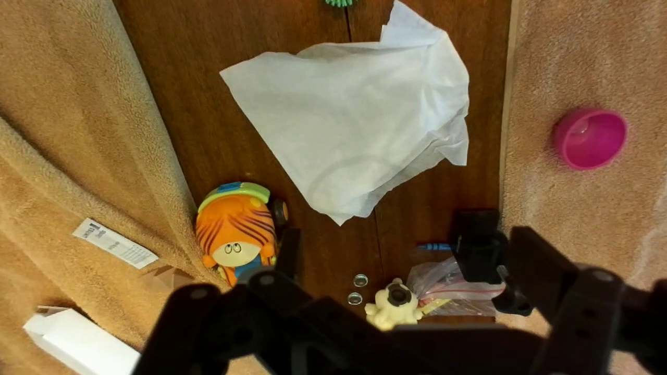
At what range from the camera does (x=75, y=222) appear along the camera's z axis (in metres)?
0.403

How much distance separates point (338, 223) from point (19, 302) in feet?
1.300

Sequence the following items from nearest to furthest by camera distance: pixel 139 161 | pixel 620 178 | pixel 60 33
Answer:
pixel 60 33 < pixel 139 161 < pixel 620 178

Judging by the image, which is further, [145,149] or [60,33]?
[145,149]

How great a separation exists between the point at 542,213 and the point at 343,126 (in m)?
0.256

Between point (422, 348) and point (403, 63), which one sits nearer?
point (422, 348)

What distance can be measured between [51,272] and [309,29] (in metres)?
0.380

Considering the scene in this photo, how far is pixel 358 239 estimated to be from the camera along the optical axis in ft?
1.498

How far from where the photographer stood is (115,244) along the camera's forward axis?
0.420 m

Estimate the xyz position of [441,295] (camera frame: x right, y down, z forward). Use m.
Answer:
(0.119, 0.118, 0.434)

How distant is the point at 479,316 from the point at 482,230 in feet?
0.542

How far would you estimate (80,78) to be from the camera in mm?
339

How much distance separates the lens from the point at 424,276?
443 millimetres

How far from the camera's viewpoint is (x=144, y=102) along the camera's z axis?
35.1 centimetres

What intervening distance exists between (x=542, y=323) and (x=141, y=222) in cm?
53.2

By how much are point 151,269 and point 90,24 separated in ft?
0.860

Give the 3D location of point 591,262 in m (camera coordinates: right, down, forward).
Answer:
(0.318, 0.089, 0.478)

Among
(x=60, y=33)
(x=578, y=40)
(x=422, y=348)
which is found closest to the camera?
(x=422, y=348)

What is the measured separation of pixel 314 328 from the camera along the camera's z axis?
0.286 ft

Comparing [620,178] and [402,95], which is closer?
[402,95]

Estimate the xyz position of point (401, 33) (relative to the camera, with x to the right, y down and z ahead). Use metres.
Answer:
(0.054, -0.132, 0.318)

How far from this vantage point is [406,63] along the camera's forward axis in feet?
1.057

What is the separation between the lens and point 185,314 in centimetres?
9.8
